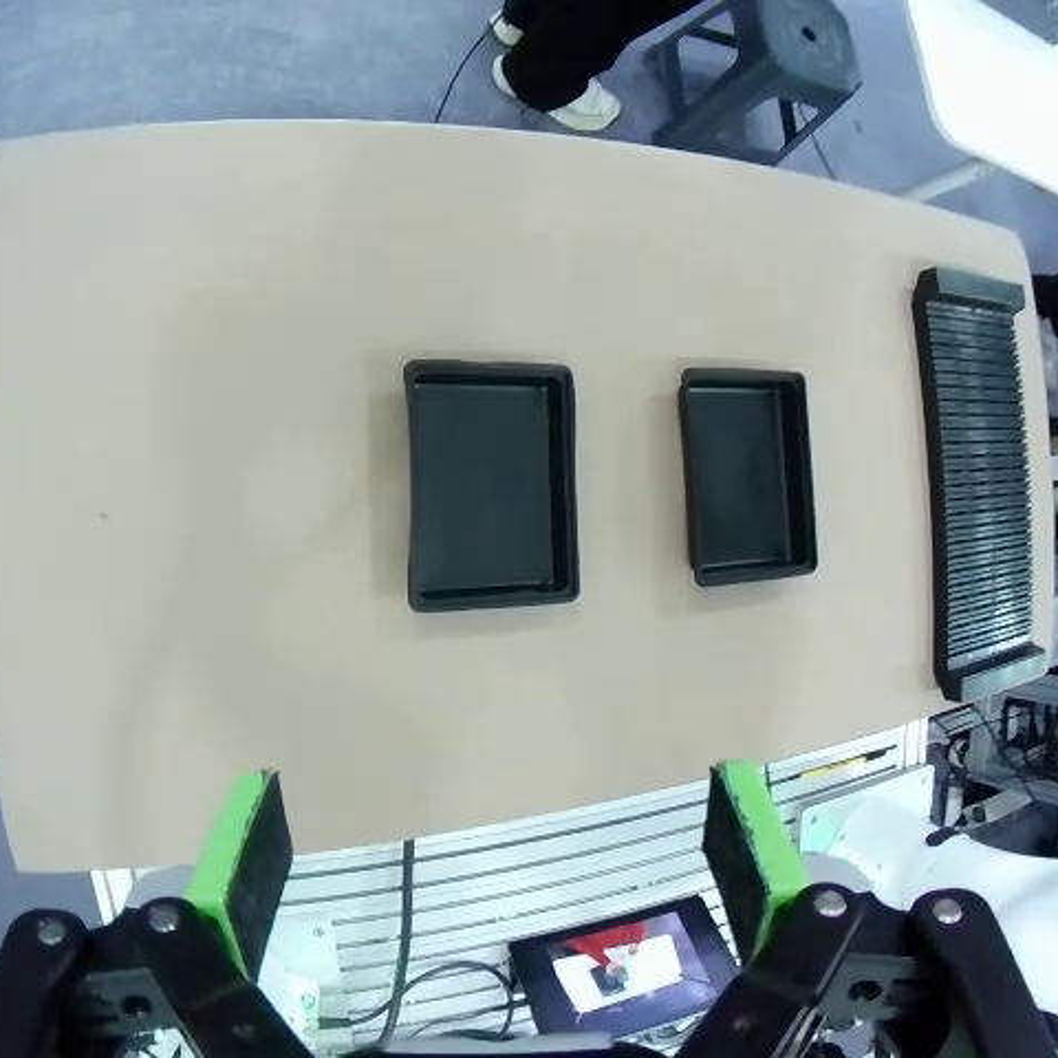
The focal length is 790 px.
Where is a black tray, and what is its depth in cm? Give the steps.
Position in the image: (492, 541)
Edge pixels: (489, 365), (494, 607)
Size in pixels = √((494 - 489)² + (607 - 365)²) = 242 px
Actual size ≈ 19.0 cm
Distance from the camera = focal length · actual size / size in pixels = 790 · 19.0 / 242 = 62.0 cm
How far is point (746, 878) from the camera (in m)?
0.115
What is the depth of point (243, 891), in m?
0.115
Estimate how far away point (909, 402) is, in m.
0.781
